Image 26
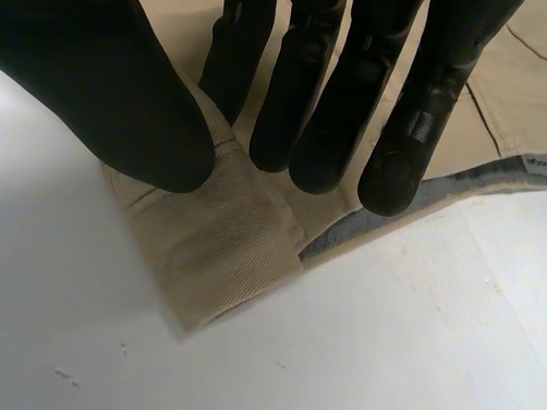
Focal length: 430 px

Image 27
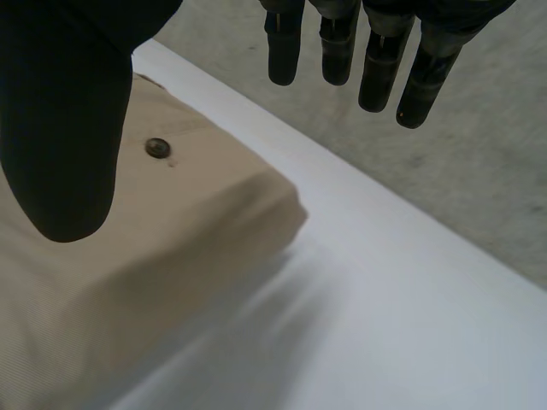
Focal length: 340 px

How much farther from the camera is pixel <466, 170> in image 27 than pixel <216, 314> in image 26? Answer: 45.1 centimeters
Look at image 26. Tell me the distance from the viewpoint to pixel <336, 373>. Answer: ~15.3 centimeters
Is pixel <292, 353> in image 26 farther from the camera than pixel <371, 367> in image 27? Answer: nope
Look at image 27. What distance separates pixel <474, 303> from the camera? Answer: ~41.5 centimeters
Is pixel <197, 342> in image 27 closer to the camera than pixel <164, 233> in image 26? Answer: nope
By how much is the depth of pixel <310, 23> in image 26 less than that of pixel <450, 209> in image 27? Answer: 47.9 centimeters
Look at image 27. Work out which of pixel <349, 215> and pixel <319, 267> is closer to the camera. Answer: pixel <319, 267>
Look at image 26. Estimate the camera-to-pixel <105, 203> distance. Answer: ~13.2 centimeters
